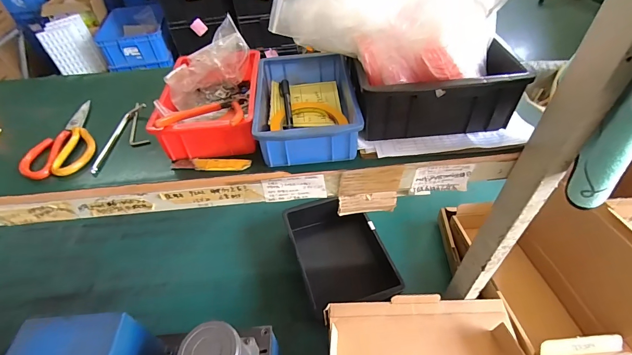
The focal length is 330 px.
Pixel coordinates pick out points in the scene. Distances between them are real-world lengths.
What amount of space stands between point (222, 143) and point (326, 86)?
194 millimetres

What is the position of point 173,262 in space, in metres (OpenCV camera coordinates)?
(-0.373, 0.221, 0.858)

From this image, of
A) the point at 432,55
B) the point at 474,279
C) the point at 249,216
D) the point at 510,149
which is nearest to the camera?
the point at 432,55

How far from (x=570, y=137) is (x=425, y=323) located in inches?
15.54

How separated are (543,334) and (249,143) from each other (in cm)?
73.9

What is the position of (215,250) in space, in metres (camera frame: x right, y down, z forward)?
(-0.269, 0.194, 0.877)

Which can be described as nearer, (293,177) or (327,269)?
(293,177)

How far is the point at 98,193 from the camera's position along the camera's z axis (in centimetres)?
43.9

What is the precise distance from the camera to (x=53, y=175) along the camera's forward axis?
442mm

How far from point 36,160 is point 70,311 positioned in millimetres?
470

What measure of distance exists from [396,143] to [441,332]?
0.370 m

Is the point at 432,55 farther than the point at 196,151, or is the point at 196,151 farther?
the point at 196,151

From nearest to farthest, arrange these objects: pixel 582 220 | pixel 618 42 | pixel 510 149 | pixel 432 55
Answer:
pixel 618 42
pixel 432 55
pixel 510 149
pixel 582 220

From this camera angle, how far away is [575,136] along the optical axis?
0.348 m

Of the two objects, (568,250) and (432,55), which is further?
(568,250)

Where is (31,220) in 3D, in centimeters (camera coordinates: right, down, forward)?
(-39.4, 6.0, 45.5)

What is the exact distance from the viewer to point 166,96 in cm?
46.4

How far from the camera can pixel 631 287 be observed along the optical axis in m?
0.561

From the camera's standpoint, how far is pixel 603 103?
31.5cm

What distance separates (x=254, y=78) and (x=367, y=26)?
18.2cm

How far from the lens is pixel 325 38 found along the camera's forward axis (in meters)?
0.431

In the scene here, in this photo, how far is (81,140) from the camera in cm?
48.4

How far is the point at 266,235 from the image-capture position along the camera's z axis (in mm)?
912
